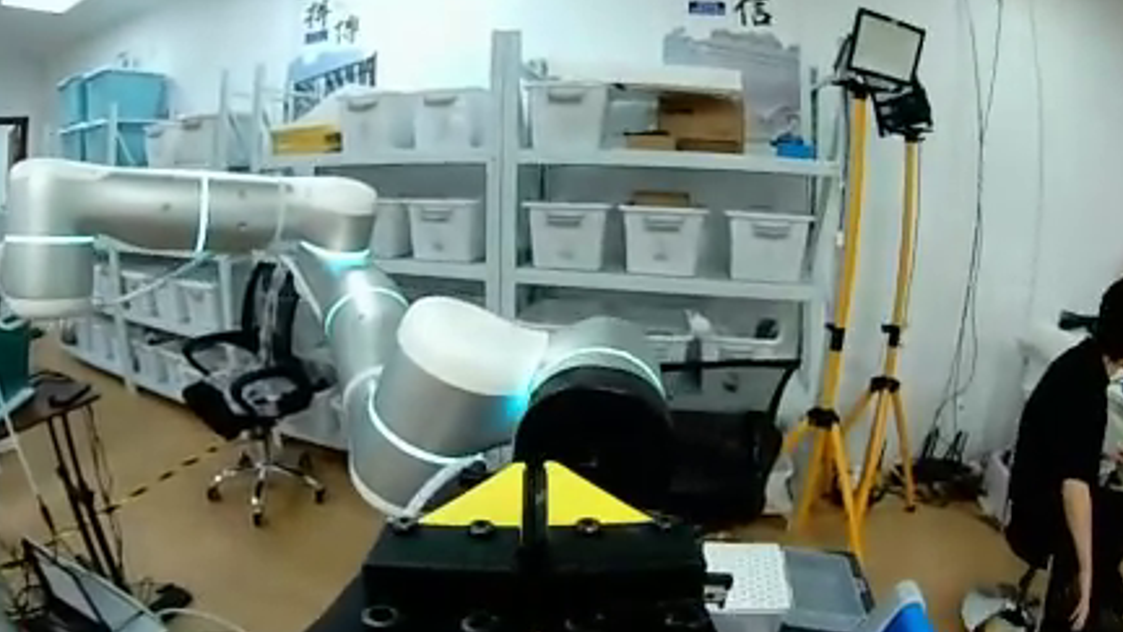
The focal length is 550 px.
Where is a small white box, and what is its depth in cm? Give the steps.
Pixel: (664, 235)
Edges: (625, 238), (700, 243)
Size in pixels = sqrt((700 - 625)**2 + (243 - 238)**2) = 75 px
True size ~ 25.3 cm
Depth = focal length * true size / size in pixels = 550 * 25.3 / 75 = 185.5 cm
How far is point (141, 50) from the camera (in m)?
3.04
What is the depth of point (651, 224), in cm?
177.7
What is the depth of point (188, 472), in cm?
201.4
